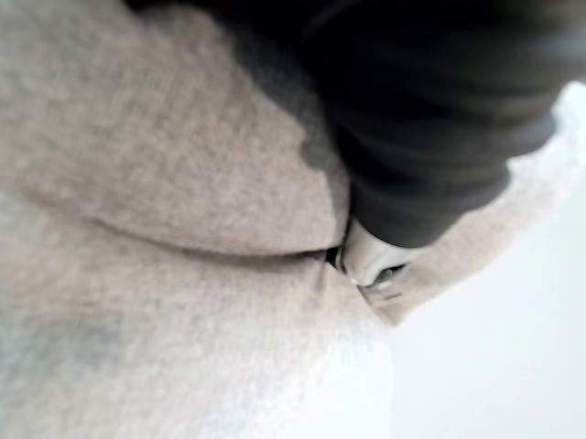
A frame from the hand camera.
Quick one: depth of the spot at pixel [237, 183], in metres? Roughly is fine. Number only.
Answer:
0.08
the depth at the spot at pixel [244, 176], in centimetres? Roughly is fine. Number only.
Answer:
8
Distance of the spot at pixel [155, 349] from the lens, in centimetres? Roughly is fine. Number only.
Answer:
7
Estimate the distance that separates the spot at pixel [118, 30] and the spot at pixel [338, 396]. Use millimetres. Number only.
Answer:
123
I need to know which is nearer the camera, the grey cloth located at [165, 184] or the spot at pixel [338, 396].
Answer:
grey cloth located at [165, 184]
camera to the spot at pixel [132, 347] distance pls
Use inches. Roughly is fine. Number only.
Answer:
3
